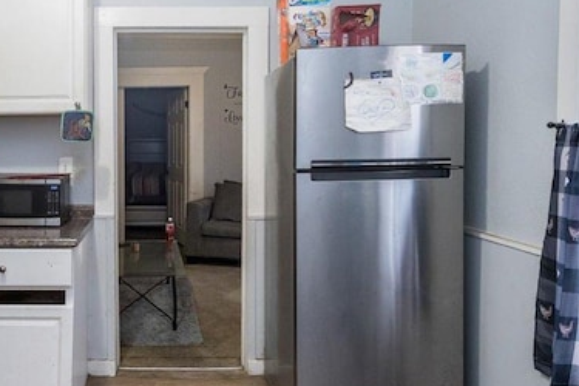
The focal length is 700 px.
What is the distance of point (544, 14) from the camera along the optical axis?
2457 millimetres

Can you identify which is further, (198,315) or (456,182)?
(198,315)

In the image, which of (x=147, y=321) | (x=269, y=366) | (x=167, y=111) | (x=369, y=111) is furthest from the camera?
(x=167, y=111)

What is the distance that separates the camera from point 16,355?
278 cm

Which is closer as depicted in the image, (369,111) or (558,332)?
(558,332)

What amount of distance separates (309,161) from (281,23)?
37.6 inches

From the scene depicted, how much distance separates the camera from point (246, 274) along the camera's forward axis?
3.77 m

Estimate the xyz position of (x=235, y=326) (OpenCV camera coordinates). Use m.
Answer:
(-0.38, 0.94, 4.89)

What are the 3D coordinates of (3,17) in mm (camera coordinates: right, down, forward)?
(-1300, -799, 3111)

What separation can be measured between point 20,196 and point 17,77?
1.80ft

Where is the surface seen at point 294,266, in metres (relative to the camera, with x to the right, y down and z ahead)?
(0.02, 0.29, 2.80)

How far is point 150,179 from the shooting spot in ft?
33.5

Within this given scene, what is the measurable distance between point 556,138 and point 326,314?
1.08 meters

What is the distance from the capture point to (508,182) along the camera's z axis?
2697 mm

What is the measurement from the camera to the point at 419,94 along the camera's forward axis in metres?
2.77

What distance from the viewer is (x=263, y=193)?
3.71 m

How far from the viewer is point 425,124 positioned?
278 centimetres

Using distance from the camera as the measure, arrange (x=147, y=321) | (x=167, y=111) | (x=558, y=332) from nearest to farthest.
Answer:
(x=558, y=332)
(x=147, y=321)
(x=167, y=111)

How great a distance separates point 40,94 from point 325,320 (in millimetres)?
1662

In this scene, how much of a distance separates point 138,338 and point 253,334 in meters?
1.06

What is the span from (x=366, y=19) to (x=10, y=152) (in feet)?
6.24

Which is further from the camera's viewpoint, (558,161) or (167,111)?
(167,111)

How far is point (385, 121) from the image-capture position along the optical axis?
9.02 ft
